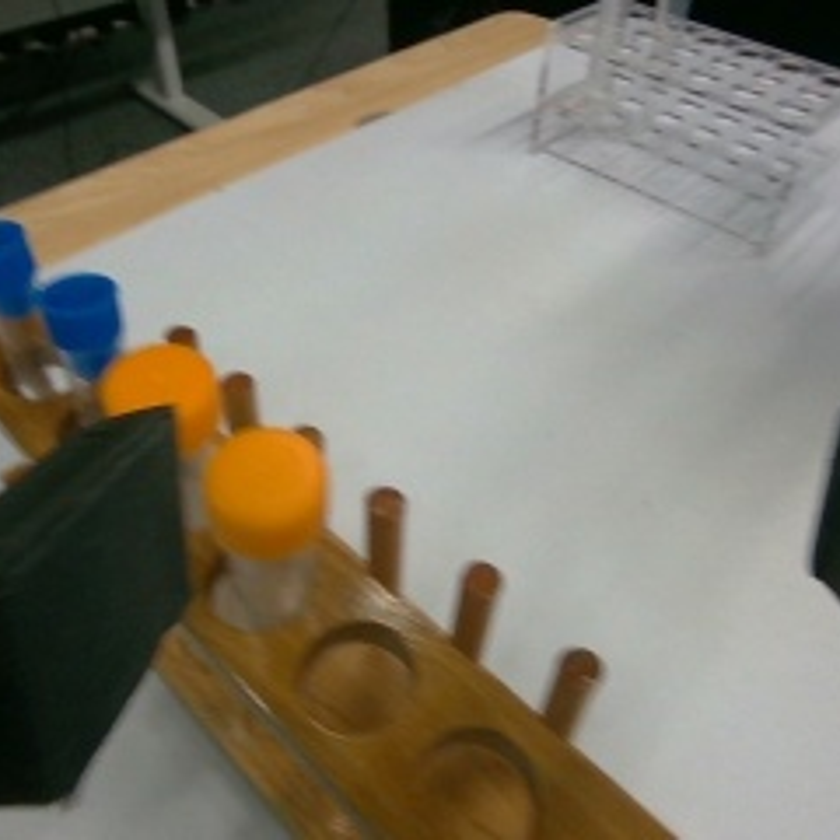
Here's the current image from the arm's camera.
the orange-capped tube located at (267, 470) grip opening: 2 centimeters.
